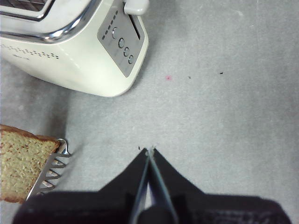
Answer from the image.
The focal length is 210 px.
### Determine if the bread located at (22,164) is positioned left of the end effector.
Yes

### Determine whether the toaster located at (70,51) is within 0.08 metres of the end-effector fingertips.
No

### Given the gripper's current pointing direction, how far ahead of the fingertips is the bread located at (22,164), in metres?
The forward offset of the bread located at (22,164) from the gripper's fingertips along the approach axis is 0.14 metres.

